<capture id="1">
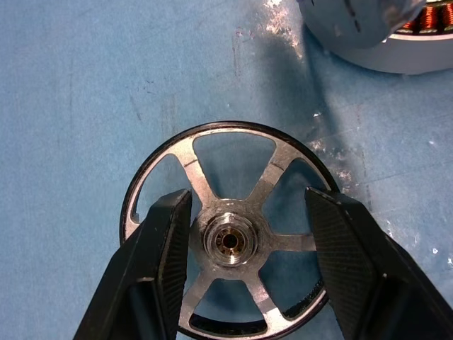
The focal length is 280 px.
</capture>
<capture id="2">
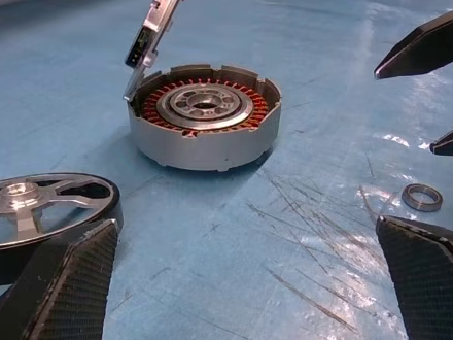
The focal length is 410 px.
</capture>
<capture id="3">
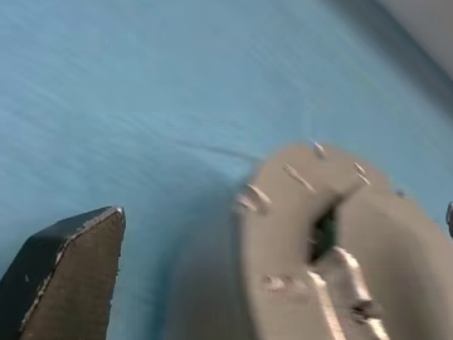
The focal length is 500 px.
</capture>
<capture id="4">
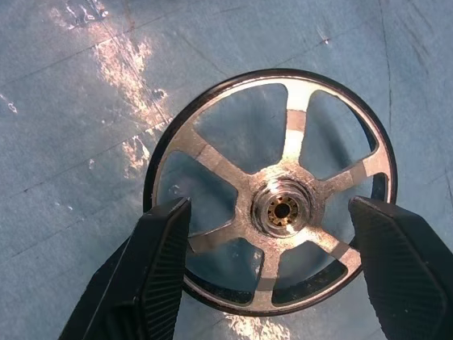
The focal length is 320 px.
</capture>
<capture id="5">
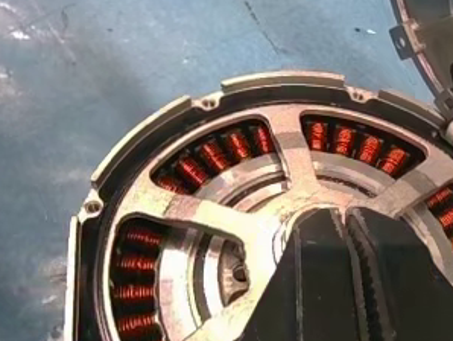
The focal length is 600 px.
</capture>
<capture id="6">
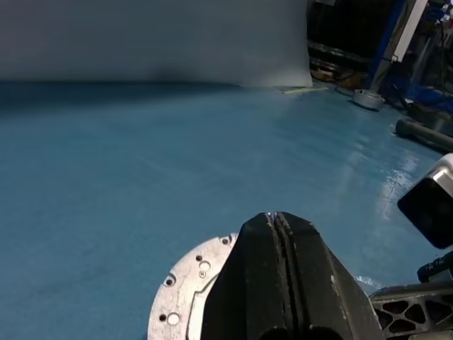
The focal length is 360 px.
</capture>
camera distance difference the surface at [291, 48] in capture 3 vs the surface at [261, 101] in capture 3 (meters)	0.04
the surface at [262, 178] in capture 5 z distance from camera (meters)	0.12
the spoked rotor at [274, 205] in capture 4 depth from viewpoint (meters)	0.10
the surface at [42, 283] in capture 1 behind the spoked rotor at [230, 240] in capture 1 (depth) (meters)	0.05
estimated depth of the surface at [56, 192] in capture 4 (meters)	0.12
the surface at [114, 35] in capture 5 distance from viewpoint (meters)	0.17
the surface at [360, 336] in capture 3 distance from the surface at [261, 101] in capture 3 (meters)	0.12
